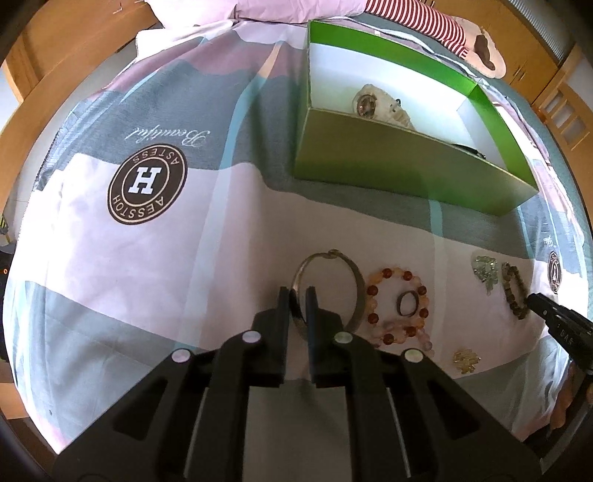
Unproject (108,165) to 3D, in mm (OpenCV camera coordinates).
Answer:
(-184, -69, 158)

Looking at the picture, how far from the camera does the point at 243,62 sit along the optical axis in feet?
0.779

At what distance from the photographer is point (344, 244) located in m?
0.165

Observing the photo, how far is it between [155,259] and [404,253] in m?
0.191

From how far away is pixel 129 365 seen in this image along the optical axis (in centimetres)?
10.9

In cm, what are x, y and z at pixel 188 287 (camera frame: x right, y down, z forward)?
(-7.3, 3.5, 13.9)

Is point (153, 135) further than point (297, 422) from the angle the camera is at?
Yes

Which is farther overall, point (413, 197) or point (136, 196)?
point (413, 197)

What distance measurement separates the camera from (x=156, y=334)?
12.4 centimetres

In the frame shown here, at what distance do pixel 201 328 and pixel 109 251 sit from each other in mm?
100

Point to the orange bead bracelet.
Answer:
(398, 307)

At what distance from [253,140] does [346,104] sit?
0.413ft

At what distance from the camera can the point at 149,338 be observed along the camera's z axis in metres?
0.121

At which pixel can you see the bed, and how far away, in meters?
[185,278], 0.141 meters

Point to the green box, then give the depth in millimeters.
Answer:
(407, 163), 148 millimeters

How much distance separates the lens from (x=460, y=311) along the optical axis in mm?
158

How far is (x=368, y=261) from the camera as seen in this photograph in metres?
0.163

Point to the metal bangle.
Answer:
(328, 287)

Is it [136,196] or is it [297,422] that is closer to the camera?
[297,422]

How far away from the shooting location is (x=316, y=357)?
68 millimetres

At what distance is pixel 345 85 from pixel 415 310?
26.7 cm
